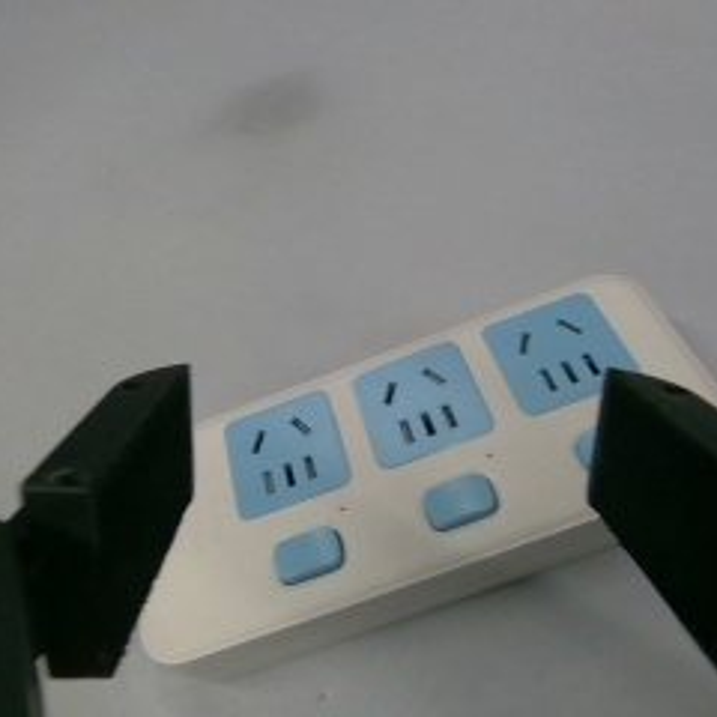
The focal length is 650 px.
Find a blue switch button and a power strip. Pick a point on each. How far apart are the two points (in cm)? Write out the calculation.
Blue switch button: at (461, 500), depth: about 16.7 cm
Power strip: at (392, 482), depth: about 17.7 cm
Difference across the image: about 1.7 cm
Depth difference = 17.7 - 16.7 = 1.0 cm
Straight-line distance = sqrt(difference across the image^2 + depth difference^2) = sqrt(1.7^2 + 1.0^2) = 2.0 cm
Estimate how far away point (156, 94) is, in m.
0.392
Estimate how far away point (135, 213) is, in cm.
32.9
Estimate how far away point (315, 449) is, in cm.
18.9
